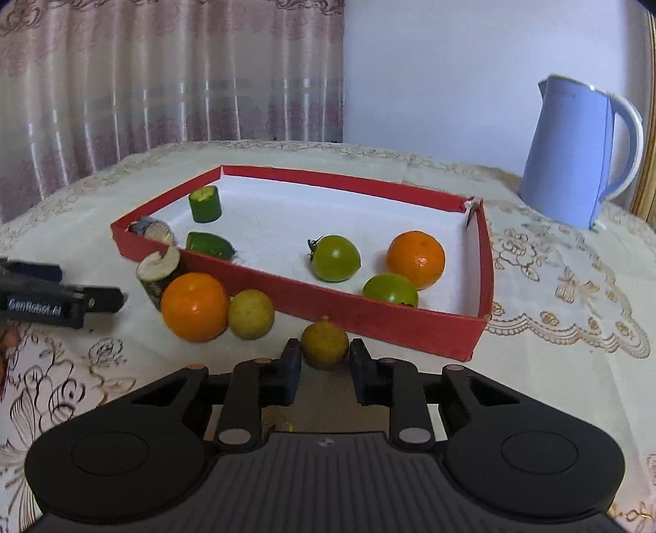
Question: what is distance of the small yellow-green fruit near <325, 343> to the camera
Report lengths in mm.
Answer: 131 millimetres

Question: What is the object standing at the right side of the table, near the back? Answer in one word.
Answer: Jug

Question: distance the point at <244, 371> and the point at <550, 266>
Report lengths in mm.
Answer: 302 millimetres

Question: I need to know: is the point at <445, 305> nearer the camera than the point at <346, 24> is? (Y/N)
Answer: Y

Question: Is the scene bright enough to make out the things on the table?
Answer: Yes, soft, even light makes the things on the table easy to see.

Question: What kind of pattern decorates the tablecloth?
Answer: Embroidered flowers and scrollwork

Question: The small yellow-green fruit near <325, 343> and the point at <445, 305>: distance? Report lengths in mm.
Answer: 111 millimetres

